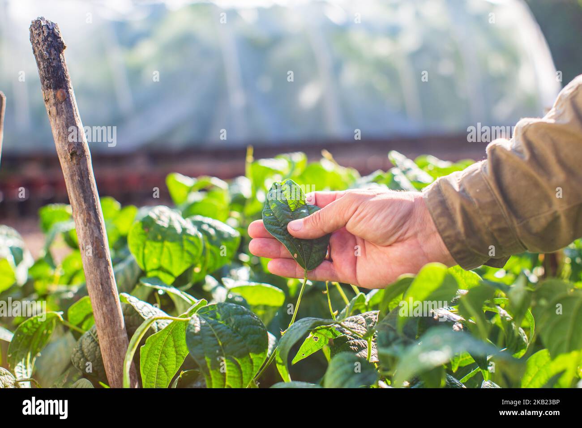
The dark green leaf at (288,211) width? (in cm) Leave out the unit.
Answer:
5.1
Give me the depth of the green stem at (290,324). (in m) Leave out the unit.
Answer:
0.625
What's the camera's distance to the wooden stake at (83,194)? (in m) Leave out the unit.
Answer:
0.635
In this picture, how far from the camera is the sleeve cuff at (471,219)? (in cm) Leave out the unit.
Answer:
64.5
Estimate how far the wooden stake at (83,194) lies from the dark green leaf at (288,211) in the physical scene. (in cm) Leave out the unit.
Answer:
18.8
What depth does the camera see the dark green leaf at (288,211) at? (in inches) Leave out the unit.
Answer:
27.3
